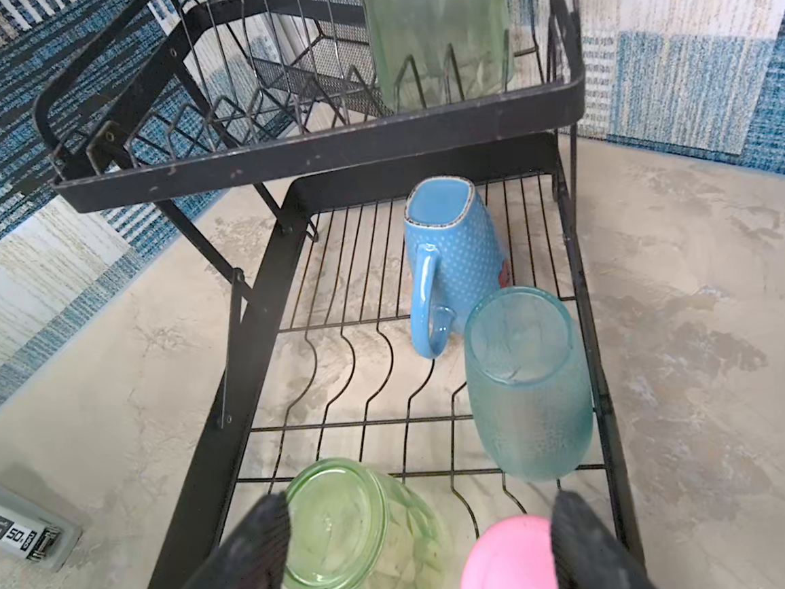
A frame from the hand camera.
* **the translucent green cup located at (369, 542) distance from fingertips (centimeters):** 16.1
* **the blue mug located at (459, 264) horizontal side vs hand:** right
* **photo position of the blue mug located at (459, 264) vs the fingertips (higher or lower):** higher
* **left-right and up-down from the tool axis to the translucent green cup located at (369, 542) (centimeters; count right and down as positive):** [-2.6, 13.3]
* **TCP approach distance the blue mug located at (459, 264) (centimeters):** 23.7
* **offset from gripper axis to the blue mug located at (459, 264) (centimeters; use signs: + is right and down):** [2.7, 6.1]
